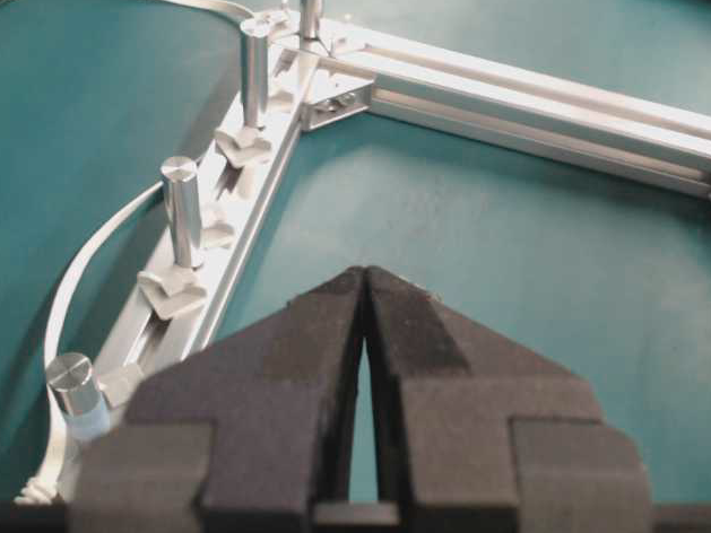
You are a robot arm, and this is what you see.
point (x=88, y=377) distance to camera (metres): 0.193
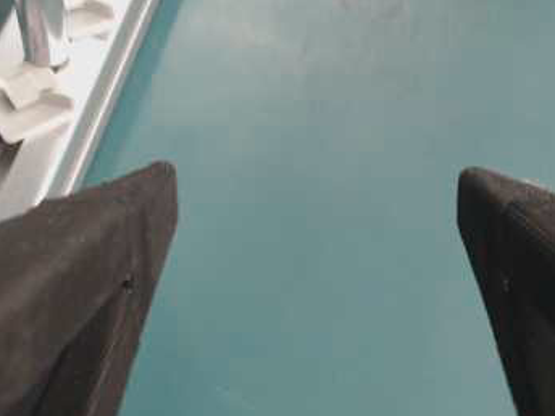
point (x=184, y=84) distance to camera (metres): 0.311
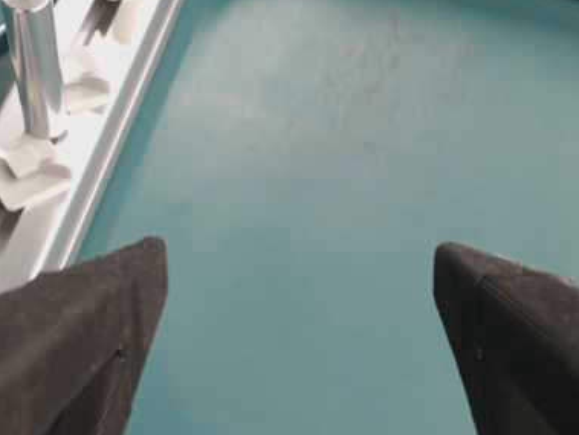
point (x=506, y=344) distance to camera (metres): 0.130
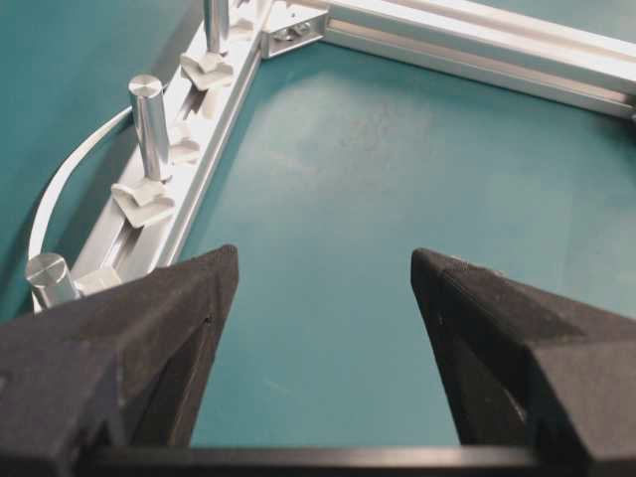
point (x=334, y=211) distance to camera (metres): 0.311
